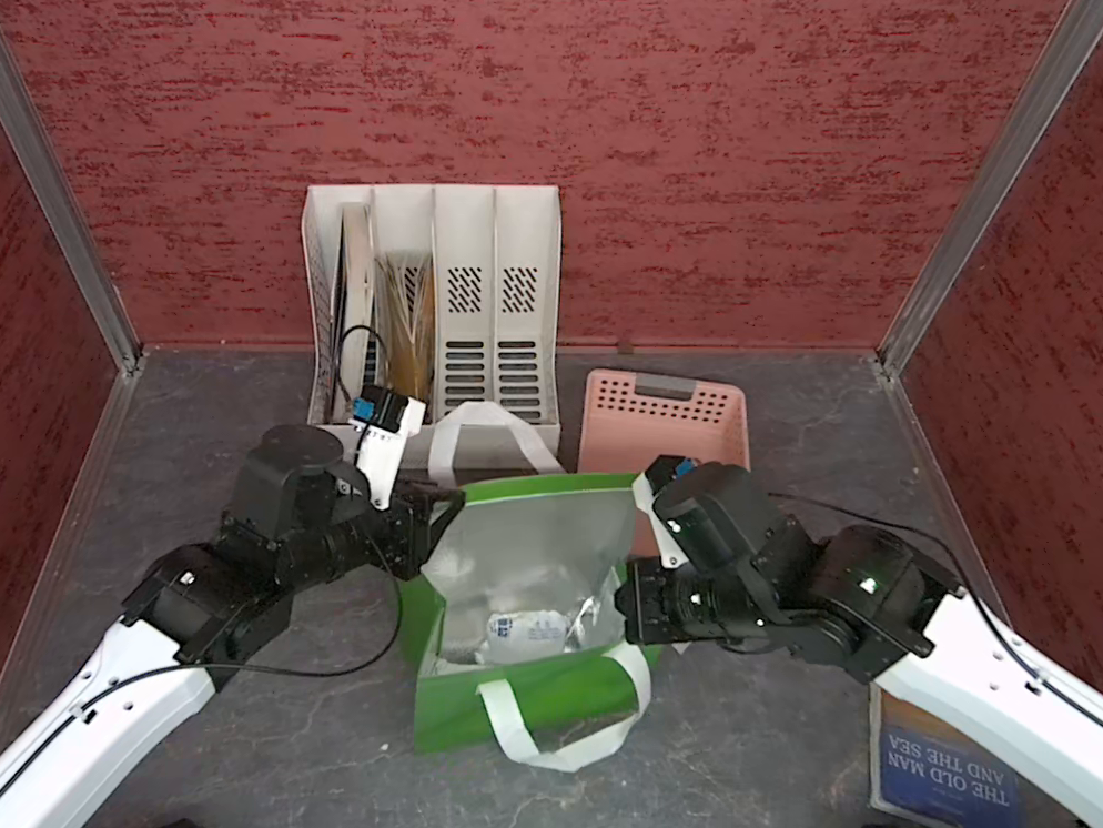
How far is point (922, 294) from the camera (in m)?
1.157
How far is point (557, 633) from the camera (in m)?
0.890
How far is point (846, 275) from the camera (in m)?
1.164
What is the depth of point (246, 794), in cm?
82.9
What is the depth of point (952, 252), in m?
1.096
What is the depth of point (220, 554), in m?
0.544
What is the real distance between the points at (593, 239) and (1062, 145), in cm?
54.9
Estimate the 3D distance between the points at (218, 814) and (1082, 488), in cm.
99.6
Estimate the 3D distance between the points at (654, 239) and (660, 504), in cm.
65.5
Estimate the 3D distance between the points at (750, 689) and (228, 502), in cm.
68.4
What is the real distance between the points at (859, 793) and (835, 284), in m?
0.692
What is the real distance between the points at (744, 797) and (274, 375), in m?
0.829
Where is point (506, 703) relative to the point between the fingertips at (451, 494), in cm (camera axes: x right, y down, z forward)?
4.8, 16.7, -6.0
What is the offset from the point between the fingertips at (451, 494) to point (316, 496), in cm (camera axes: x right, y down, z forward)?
-8.4, -1.4, -18.4
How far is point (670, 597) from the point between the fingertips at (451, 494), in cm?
21.5
